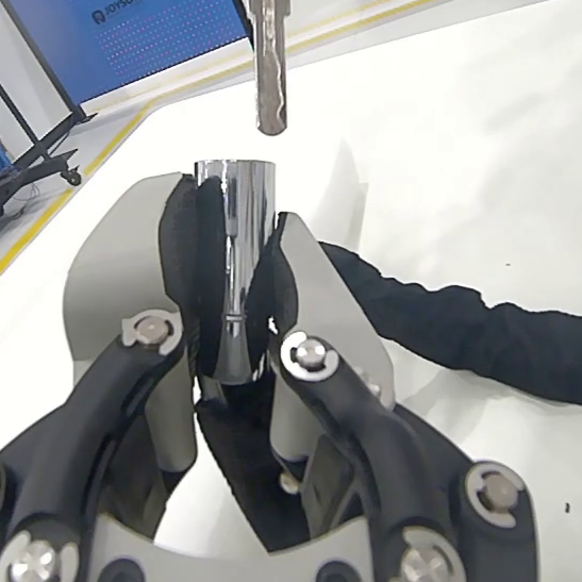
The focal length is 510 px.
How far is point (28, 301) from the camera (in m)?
0.327
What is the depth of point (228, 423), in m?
0.108
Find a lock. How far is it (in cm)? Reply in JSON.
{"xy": [251, 221], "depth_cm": 11.2}
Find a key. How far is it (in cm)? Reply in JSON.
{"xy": [269, 49], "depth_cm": 11.4}
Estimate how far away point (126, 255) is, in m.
0.090
